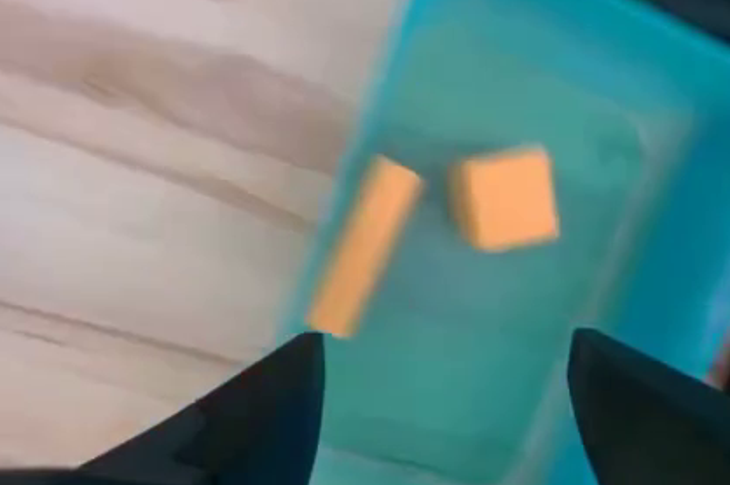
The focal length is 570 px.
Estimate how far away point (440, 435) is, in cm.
24.2
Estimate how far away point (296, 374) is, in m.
0.09
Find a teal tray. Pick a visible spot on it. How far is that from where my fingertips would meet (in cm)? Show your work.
Where the fingertips would meet: pixel (449, 357), depth ≈ 10.9 cm
Teal tray: pixel (702, 204), depth ≈ 21.5 cm
Forward = object depth - fingertip depth = 21.5 - 10.9 = 10.6 cm
Right of the fingertips ≈ 10.7 cm
Down from the fingertips ≈ -4.0 cm
Straight-line distance = sqrt(forward^2 + right^2 + down^2) = sqrt(10.6^2 + 10.7^2 + (-4.0)^2) = 15.6 cm
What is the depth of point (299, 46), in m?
0.21
